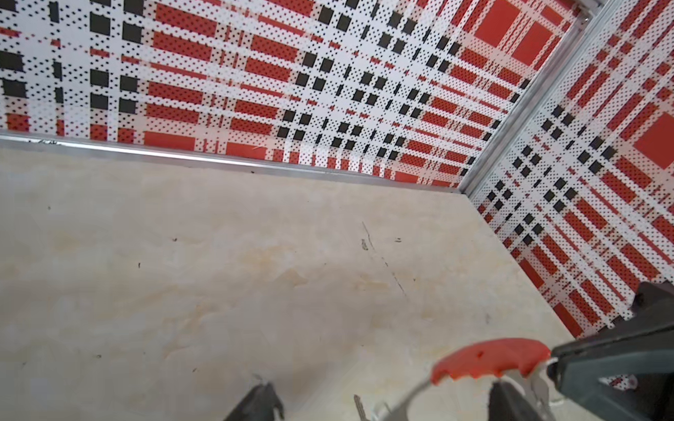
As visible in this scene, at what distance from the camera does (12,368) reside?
306 millimetres

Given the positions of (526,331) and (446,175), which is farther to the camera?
(446,175)

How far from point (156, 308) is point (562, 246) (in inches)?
28.60

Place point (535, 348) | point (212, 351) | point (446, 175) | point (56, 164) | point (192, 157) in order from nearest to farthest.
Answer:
point (535, 348) → point (212, 351) → point (56, 164) → point (192, 157) → point (446, 175)

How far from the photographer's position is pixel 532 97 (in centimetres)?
72.3

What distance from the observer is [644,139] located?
0.56 meters

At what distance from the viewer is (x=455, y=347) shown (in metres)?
0.48

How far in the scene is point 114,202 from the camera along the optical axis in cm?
44.5

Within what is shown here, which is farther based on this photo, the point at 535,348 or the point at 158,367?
the point at 158,367

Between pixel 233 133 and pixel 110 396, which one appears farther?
pixel 233 133

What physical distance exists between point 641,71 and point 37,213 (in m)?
0.91

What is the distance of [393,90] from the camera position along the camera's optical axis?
0.64 meters

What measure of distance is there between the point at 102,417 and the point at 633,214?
79.0cm

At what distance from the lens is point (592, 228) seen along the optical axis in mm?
629

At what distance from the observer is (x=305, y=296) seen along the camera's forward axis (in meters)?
0.45

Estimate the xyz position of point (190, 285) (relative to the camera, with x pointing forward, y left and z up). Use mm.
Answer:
(405, 156, -76)

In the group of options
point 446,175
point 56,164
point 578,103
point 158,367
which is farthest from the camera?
point 446,175

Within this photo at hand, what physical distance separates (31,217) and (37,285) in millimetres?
79

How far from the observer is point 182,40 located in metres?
0.48

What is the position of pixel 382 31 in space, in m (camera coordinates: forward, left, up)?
(0.550, -0.077, 0.270)

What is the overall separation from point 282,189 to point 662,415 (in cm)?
51.0

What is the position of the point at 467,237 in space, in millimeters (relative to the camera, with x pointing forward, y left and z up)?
(697, -279, -54)

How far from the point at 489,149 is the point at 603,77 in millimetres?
266
